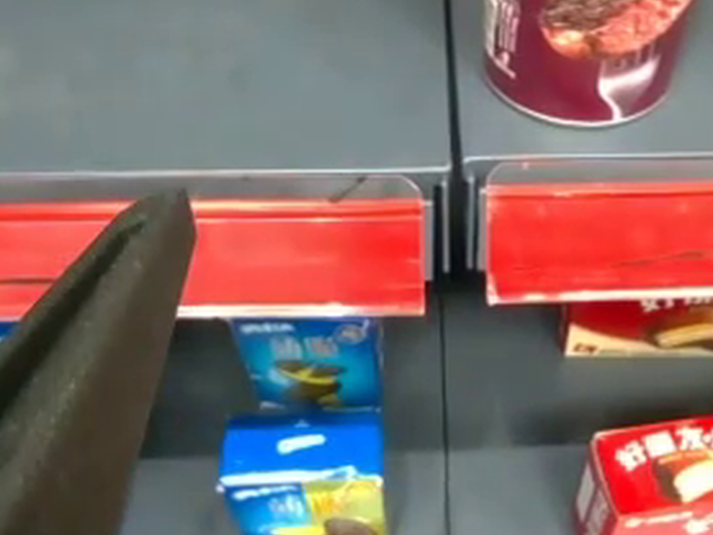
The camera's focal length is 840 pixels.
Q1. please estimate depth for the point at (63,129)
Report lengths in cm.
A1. 30.6 cm

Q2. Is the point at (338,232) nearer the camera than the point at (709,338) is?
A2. yes

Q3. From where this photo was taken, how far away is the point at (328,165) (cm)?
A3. 28.5 cm

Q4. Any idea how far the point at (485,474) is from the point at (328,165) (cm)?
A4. 39.6 cm

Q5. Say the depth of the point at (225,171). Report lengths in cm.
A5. 28.7 cm

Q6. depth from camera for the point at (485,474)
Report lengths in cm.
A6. 61.8 cm

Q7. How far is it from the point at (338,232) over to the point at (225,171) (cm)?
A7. 4.9 cm

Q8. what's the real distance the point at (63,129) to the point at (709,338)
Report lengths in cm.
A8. 51.3 cm

